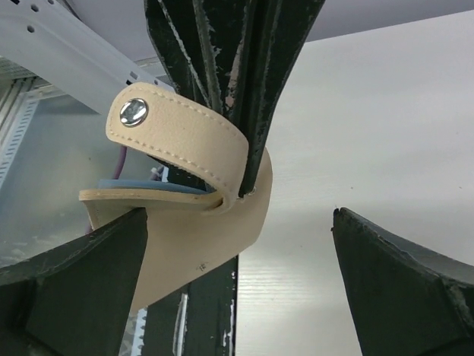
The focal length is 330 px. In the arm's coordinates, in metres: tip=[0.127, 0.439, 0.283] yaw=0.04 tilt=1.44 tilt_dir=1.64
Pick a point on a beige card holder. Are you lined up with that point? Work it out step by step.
Beige card holder: pixel (203, 227)
Going straight down, the gripper lands at: (237, 213)
Offset right in the image: about -0.016 m
Offset up in the image: about -0.004 m
Image right, in the arm's axes = (cos(yaw), sin(yaw)) = (cos(0.04), sin(0.04)) = (0.999, 0.040)
Image up, in the arm's axes = (-sin(yaw), cos(yaw)) = (-0.040, 0.999)
Move = offset right * image right + offset up * image up = -0.016 * (0.999, 0.040) + (-0.004) * (-0.040, 0.999) = (-0.016, -0.005) m
Target = tip + move = (0.127, 0.439) + (-0.016, -0.005) = (0.111, 0.434) m
Distance to move = sqrt((-0.016)^2 + (-0.005)^2) = 0.017 m
Lined up (within 0.02 m)? 0.017 < 0.02, so yes
